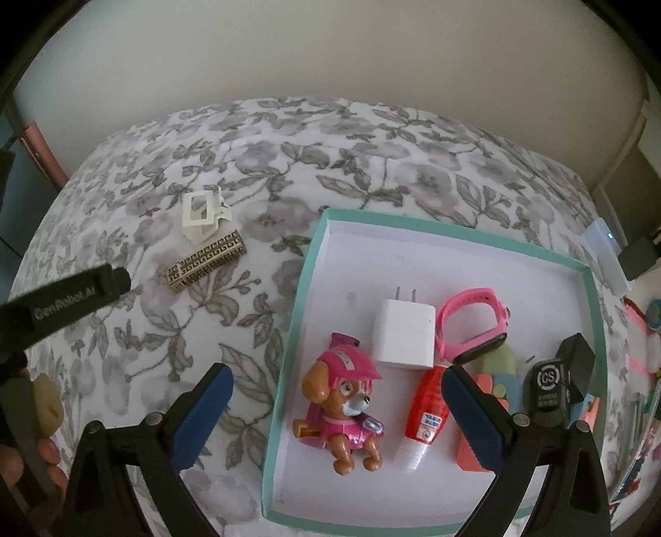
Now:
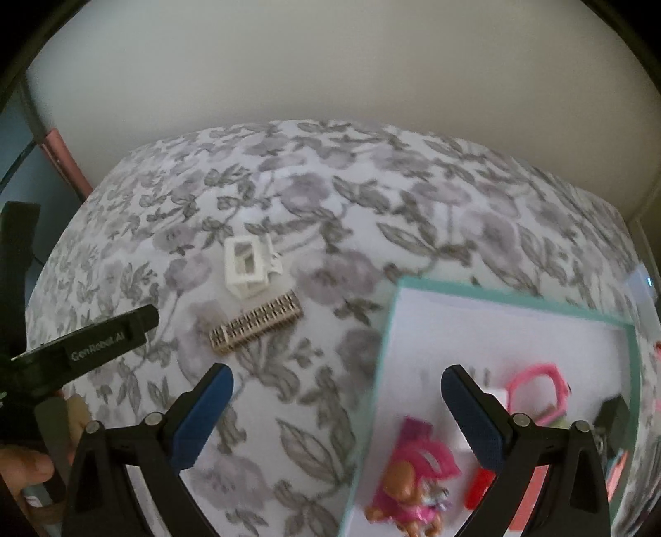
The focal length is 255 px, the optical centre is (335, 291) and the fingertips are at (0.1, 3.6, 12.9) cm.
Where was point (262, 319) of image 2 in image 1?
[210, 255]
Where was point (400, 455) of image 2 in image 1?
[317, 359]
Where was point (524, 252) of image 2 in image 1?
[461, 196]
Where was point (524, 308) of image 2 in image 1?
[454, 238]
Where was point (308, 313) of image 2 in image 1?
[250, 250]
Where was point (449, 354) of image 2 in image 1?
[375, 278]
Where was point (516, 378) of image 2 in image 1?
[448, 301]
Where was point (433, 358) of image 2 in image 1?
[359, 282]
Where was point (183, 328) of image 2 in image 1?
[147, 275]
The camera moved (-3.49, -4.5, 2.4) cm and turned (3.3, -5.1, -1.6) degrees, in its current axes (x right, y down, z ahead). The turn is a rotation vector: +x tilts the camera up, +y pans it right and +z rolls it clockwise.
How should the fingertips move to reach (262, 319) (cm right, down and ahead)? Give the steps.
Match in image 1: (210, 255)
Lens distortion: too large to triangulate
Depth ≈ 19.1 cm
Right of the camera ≈ -5.6 cm
Down from the camera ≈ 2.2 cm
From the fingertips = (right, down, depth) - fingertips = (-5.6, 2.2, 19.1) - (0.1, 3.6, 12.9) = (-5.7, -1.4, 6.2) cm
Between the fingers? no
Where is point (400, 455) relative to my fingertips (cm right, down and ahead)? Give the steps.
Match in image 1: (317, 359)
Lens distortion: too large to triangulate
Depth ≈ 12.0 cm
Right of the camera ≈ 3.7 cm
Down from the camera ≈ 9.4 cm
From the fingertips = (right, down, depth) - fingertips = (3.7, 9.4, 12.0) - (0.1, 3.6, 12.9) = (3.6, 5.8, -0.9) cm
Between the fingers? no
